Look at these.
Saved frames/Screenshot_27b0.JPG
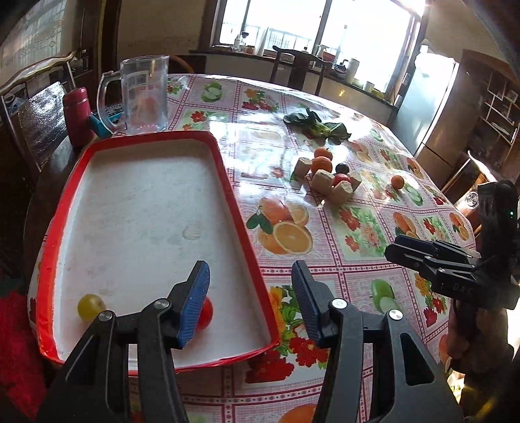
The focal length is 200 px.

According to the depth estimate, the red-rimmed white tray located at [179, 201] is 0.226 meters from the camera.
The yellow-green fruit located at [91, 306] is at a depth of 0.109 meters.
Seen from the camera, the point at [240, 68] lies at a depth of 1.292 meters.
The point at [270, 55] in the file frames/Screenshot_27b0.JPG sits 1.270 meters from the camera.
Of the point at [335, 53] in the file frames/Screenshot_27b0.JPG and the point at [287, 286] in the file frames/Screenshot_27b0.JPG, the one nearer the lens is the point at [287, 286] in the file frames/Screenshot_27b0.JPG.
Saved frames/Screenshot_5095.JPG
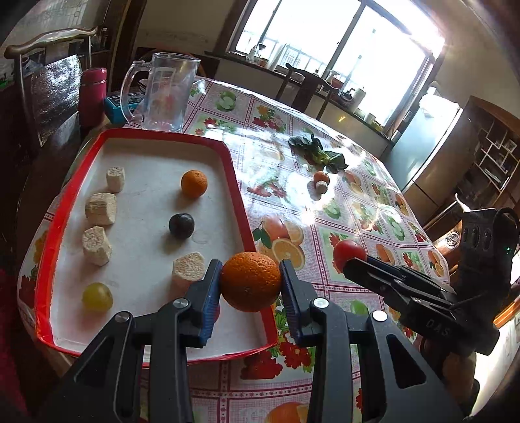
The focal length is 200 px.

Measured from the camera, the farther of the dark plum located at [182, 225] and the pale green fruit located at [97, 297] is the dark plum.
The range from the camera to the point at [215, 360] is 0.113 meters.
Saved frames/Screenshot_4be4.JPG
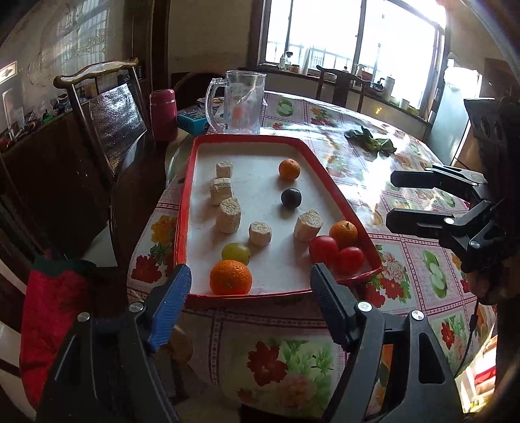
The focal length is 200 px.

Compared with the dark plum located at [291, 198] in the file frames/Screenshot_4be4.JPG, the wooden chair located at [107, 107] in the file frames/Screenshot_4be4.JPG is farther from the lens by 0.198 meters.
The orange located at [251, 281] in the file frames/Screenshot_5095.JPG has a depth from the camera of 0.098 meters.
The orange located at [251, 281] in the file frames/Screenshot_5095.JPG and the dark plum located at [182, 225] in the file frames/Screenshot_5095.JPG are 0.120 meters apart.
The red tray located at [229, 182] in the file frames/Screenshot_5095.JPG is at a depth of 0.273 meters.
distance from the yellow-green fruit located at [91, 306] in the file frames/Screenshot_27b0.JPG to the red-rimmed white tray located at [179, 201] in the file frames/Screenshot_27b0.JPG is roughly 0.153 meters
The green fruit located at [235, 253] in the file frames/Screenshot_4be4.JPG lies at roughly 0.183 meters from the camera.
